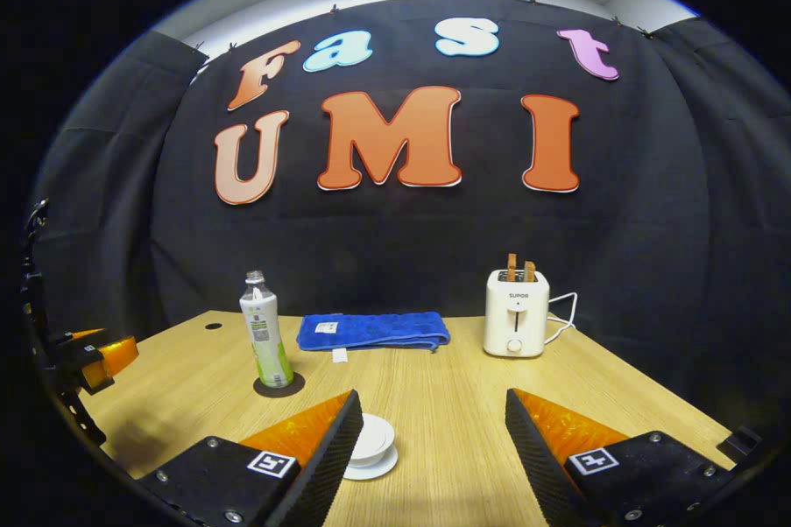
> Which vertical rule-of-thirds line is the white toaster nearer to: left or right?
right
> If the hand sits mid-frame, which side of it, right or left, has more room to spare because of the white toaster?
left
